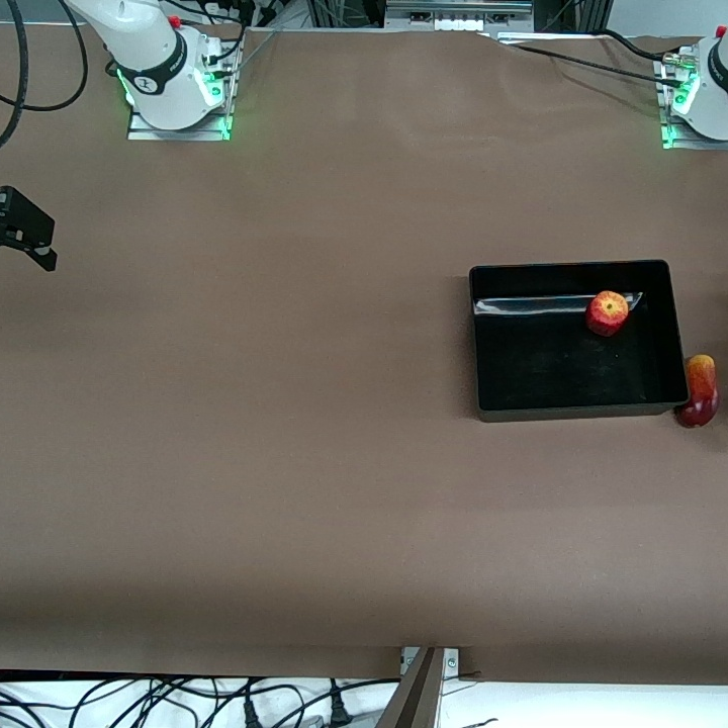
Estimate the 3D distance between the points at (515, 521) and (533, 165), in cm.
65.5
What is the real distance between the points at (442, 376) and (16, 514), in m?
0.702
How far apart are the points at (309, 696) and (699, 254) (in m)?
0.964
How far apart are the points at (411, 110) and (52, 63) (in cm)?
72.6
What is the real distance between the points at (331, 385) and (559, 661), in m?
0.553
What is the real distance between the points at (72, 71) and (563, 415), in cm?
116.3
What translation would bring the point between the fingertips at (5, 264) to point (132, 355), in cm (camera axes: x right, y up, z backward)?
-8.2, -8.6, -45.1
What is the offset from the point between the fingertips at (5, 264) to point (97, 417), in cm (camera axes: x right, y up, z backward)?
-12.2, -18.8, -41.2
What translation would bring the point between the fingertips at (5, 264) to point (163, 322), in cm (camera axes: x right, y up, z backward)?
-3.8, -2.9, -46.8
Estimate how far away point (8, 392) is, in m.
1.095
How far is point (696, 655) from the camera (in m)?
0.966
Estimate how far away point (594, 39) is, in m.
1.339
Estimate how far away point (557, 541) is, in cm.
102.3
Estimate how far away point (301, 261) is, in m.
1.177
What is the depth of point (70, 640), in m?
0.975
